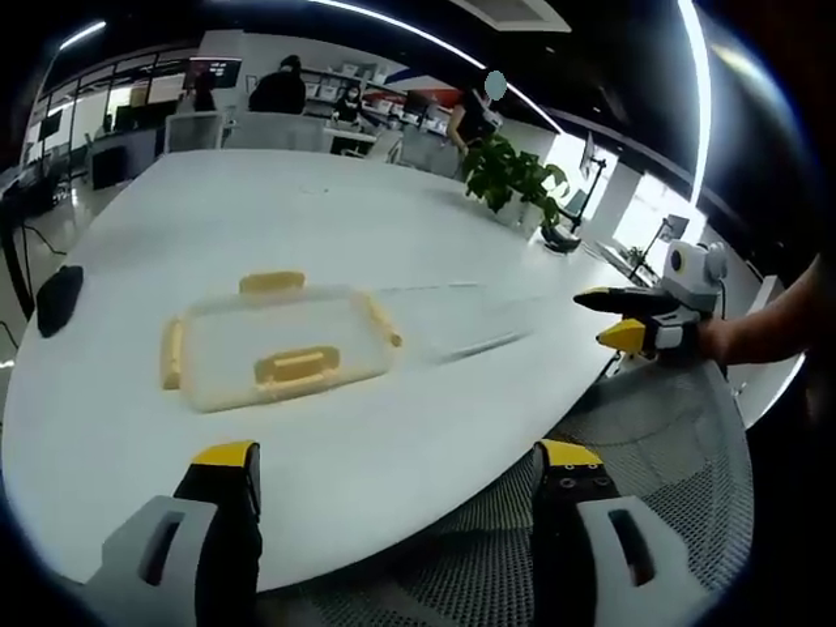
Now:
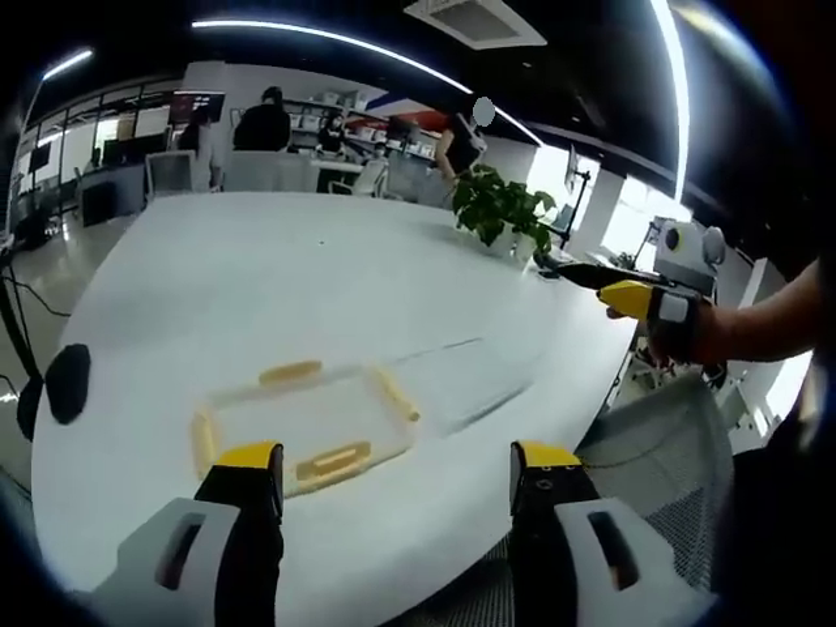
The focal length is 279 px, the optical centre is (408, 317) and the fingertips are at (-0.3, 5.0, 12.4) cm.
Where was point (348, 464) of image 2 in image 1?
[313, 373]
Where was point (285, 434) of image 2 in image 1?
[254, 341]
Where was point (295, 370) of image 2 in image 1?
[276, 280]
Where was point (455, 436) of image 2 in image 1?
[440, 368]
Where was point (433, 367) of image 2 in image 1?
[423, 302]
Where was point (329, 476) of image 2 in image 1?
[292, 384]
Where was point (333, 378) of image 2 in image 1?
[317, 297]
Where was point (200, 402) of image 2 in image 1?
[179, 312]
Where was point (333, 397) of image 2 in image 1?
[314, 314]
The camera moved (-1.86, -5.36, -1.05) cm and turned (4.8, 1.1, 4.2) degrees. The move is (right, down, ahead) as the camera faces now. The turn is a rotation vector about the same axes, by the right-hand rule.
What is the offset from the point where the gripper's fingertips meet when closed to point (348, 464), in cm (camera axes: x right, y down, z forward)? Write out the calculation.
Match in image 1: (313, 373)
Lens distortion: too large to triangulate
Estimated depth ≈ 18.5 cm
Right of the camera ≈ -4.5 cm
Down from the camera ≈ 11.1 cm
From the fingertips = (right, down, depth) - fingertips = (-4.5, 11.1, 18.5) - (-0.3, 5.0, 12.4) = (-4.2, 6.1, 6.1) cm
Between the fingers? no
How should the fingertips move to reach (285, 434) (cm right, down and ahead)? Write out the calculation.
Match in image 1: (254, 341)
Lens distortion: too large to triangulate
Estimated depth ≈ 20.7 cm
Right of the camera ≈ -10.6 cm
Down from the camera ≈ 10.1 cm
From the fingertips = (right, down, depth) - fingertips = (-10.6, 10.1, 20.7) - (-0.3, 5.0, 12.4) = (-10.3, 5.1, 8.3) cm
Between the fingers? no
